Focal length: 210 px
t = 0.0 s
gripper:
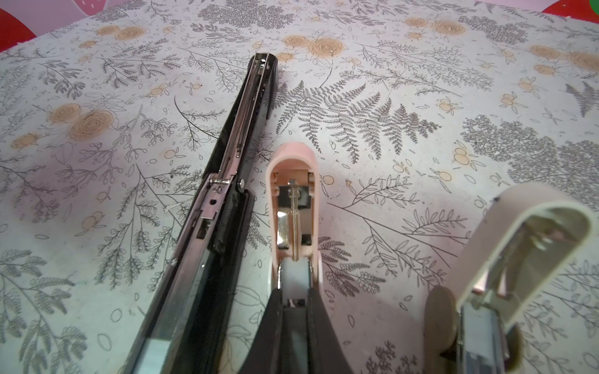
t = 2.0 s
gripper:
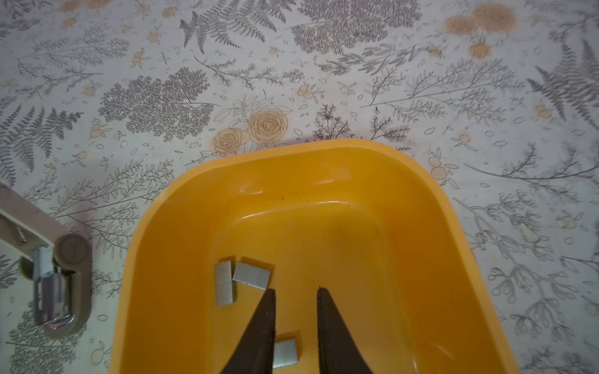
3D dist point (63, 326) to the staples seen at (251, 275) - 13.6 centimeters
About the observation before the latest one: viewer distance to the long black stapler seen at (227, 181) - 13.2 centimeters
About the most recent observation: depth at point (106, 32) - 27.1 centimeters
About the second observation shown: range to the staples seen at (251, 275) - 14.9 centimeters
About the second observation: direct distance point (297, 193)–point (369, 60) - 16.4 centimeters
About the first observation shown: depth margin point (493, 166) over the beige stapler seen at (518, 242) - 8.6 centimeters
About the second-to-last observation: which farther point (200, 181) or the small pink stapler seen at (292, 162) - Point (200, 181)
